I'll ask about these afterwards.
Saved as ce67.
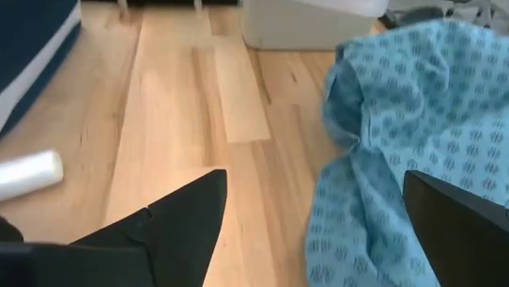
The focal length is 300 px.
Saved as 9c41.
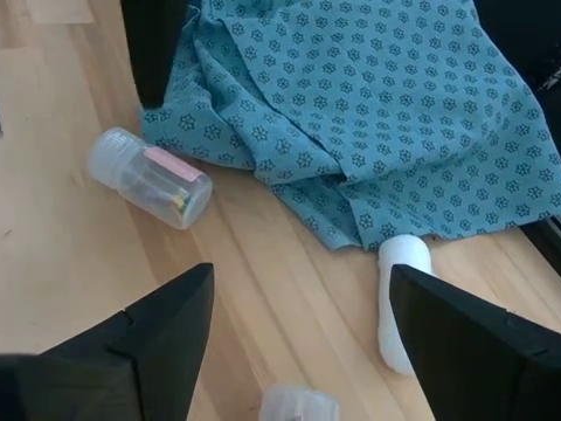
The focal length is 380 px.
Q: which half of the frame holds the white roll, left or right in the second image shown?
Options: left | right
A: right
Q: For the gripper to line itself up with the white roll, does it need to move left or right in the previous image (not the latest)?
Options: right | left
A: left
